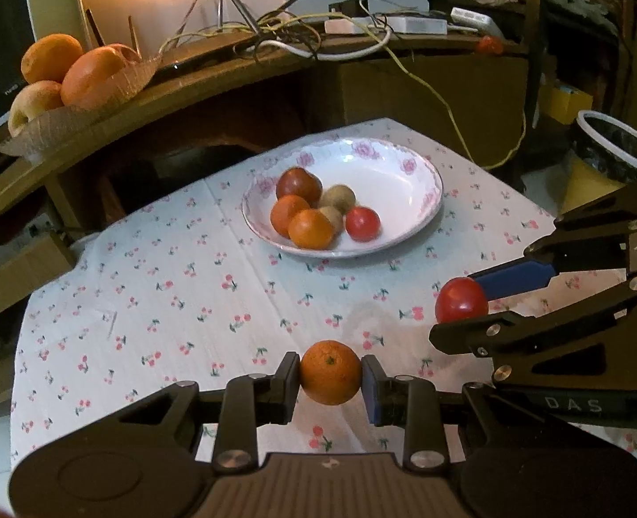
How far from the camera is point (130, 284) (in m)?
0.288

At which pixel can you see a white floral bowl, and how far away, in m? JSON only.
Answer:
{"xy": [397, 186], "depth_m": 0.316}

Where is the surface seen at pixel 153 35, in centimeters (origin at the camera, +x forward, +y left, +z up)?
(53.0, 36.3, 49.8)

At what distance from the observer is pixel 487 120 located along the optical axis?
529 mm

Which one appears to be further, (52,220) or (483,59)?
(483,59)

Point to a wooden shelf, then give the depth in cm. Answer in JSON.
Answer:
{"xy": [221, 88], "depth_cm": 34.5}

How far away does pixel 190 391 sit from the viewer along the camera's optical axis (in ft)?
0.283

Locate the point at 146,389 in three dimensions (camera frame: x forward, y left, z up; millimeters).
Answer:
(207, 129, -94)

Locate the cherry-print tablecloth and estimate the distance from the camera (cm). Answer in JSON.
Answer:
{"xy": [173, 287], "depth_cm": 27.7}

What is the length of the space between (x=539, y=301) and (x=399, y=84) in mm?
373

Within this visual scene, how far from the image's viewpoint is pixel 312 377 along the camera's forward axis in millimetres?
139

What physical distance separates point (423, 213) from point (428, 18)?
0.512 m

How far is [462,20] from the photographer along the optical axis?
53.3cm

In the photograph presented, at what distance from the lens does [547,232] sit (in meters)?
0.255

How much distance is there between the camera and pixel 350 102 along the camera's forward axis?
1.426 feet

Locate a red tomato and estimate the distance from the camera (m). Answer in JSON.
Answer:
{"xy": [362, 223], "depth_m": 0.257}

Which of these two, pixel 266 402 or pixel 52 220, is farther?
pixel 52 220

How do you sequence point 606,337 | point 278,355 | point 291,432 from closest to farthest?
point 606,337 → point 291,432 → point 278,355

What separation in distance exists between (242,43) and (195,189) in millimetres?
242

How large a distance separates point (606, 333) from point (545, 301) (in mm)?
165

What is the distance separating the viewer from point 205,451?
6.76 inches
